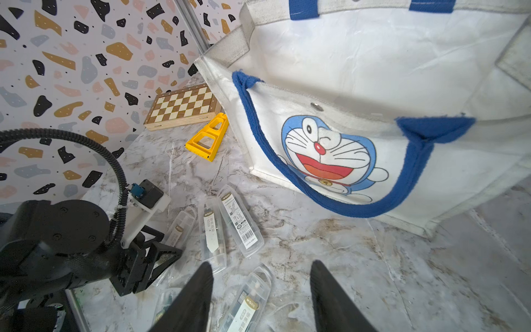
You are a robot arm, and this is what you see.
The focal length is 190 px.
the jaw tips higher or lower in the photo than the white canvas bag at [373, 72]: Lower
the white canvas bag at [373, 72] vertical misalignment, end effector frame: Up: 7.9 cm
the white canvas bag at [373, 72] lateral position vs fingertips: Right: 16.5 cm
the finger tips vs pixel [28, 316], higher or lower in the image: Higher
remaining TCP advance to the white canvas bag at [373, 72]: 24.4 cm
